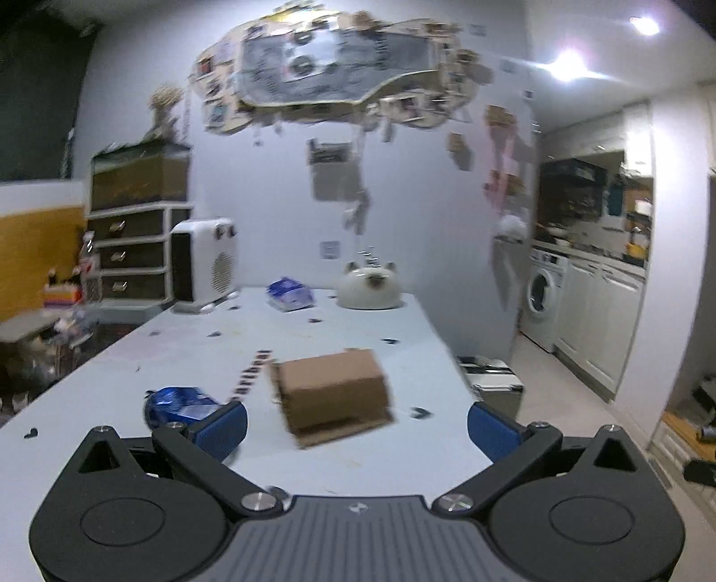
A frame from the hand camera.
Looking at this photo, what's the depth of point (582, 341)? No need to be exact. 2.03 meters
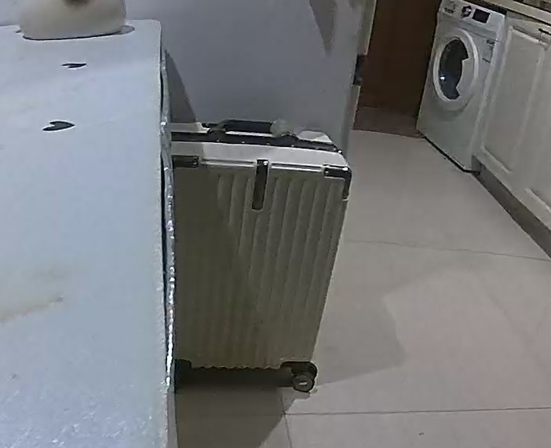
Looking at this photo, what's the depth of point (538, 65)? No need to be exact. 2.21 meters
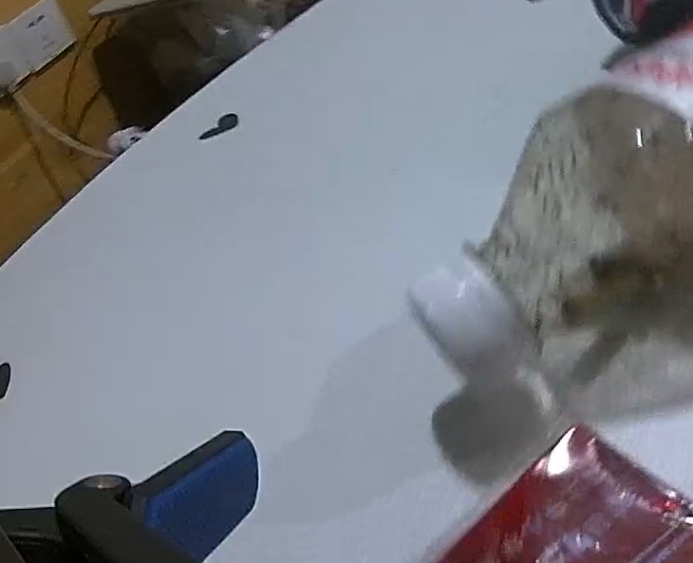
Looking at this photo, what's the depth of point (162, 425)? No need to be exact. 0.24 meters
